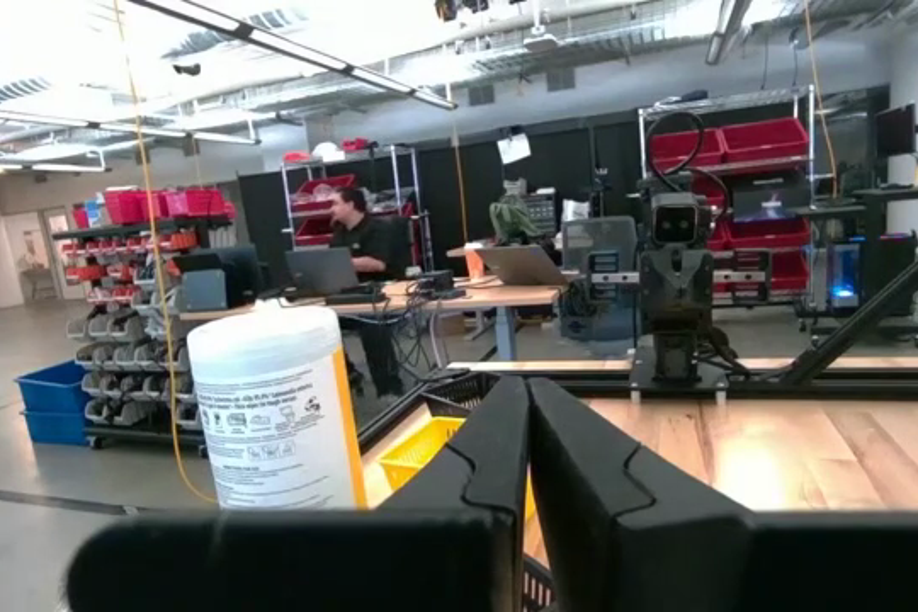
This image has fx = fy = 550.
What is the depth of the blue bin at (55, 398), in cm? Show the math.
Real span ≈ 46.4 cm
Edges: (49, 367), (64, 442)
Span in the image = √((64 − 49)² + (442 − 367)²) = 76 px
Distance = focal length × real span ÷ span in the image = 550 × 46.4 ÷ 76 = 335.8 cm
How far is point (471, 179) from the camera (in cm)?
454.5
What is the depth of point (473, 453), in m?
0.07
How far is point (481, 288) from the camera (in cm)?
243.2
